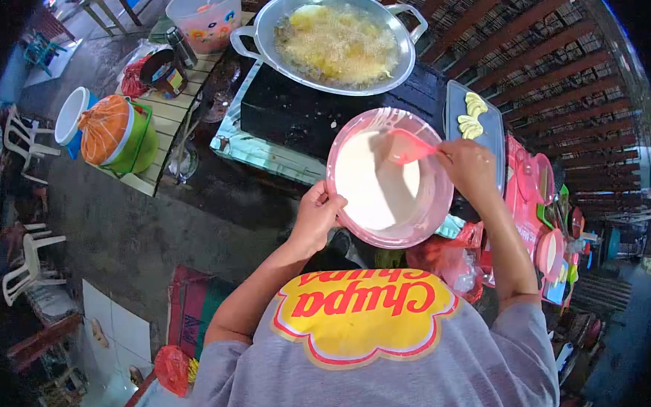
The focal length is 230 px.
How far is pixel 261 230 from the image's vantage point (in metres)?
1.22

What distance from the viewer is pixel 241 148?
1.661 ft

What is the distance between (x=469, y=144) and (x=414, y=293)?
22.1 cm

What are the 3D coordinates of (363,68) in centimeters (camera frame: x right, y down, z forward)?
(7.4, -26.8, 38.8)

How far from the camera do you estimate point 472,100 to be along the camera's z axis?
459 mm

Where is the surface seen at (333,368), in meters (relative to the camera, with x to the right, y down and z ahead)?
(0.007, 0.139, 0.155)

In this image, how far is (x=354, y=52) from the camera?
15.23 inches

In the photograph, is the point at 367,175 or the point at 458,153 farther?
the point at 367,175

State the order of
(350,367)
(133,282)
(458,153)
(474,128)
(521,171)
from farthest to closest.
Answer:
(133,282)
(521,171)
(474,128)
(458,153)
(350,367)

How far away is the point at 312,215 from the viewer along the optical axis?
32.1 cm

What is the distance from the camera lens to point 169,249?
1.07 m

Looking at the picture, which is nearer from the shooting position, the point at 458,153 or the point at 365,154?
the point at 458,153

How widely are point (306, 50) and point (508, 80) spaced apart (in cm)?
132.6

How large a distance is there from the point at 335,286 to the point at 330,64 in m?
0.38

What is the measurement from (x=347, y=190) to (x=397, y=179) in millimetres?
103

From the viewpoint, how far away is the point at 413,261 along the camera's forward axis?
2.592ft

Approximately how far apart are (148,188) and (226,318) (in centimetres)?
66.1

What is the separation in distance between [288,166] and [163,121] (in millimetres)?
589

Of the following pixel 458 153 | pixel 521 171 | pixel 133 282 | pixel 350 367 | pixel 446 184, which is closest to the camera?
pixel 350 367

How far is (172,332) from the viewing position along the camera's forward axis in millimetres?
1059

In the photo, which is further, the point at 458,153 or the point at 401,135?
the point at 401,135

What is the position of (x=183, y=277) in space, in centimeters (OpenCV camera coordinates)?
(-83.0, 42.6, 108.5)

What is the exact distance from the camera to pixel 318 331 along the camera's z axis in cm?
19.7
